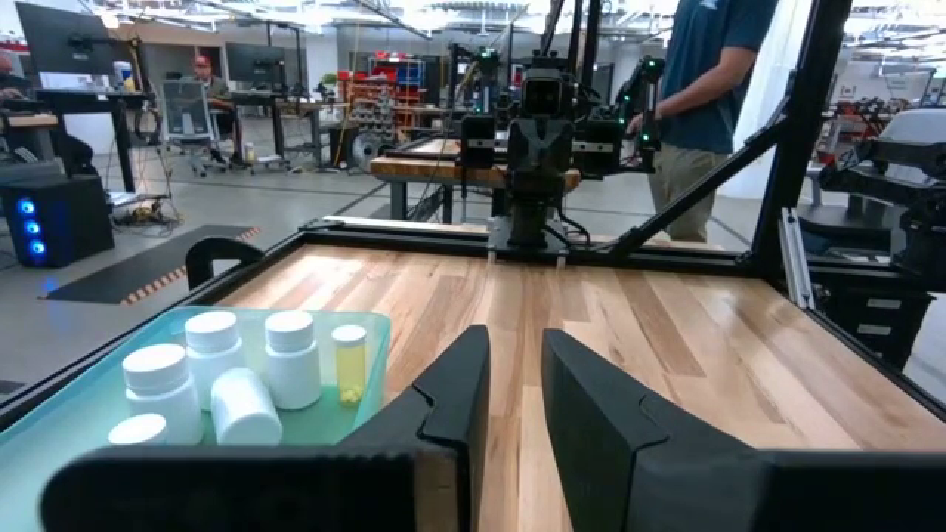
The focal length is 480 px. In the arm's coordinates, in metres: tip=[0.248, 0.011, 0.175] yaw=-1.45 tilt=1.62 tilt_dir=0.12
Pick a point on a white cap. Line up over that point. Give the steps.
White cap: pixel (212, 331)
Spot straight below the gripper: below the picture
Error right in the picture: about -0.205 m
Error up in the picture: about 0.226 m
Picture right, in the arm's axes = (cos(yaw), sin(yaw)) = (cos(-1.45), sin(-1.45)) = (0.121, -0.993)
Picture up, in the arm's axes = (-sin(yaw), cos(yaw)) = (0.993, 0.121)
Move = error right * picture right + error up * picture up = -0.205 * (0.121, -0.993) + 0.226 * (0.993, 0.121) = (0.200, 0.231) m
New position = tip + move = (0.248, 0.011) + (0.200, 0.231) = (0.448, 0.242) m
Distance to move = sqrt(0.200^2 + 0.231^2) = 0.306 m
Lined up before the move (within 0.02 m)? 0.306 >= 0.02, so no
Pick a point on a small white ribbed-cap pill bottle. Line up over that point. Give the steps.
Small white ribbed-cap pill bottle: pixel (247, 426)
Spot straight below the gripper: below the picture
Error right in the picture: about -0.158 m
Error up in the picture: about 0.171 m
Picture right, in the arm's axes = (cos(yaw), sin(yaw)) = (cos(-1.45), sin(-1.45)) = (0.121, -0.993)
Picture up, in the arm's axes = (-sin(yaw), cos(yaw)) = (0.993, 0.121)
Move = error right * picture right + error up * picture up = -0.158 * (0.121, -0.993) + 0.171 * (0.993, 0.121) = (0.151, 0.178) m
New position = tip + move = (0.248, 0.011) + (0.151, 0.178) = (0.399, 0.189) m
Distance to move = sqrt(0.151^2 + 0.178^2) = 0.233 m
Lined up before the move (within 0.02 m)? 0.233 >= 0.02, so no
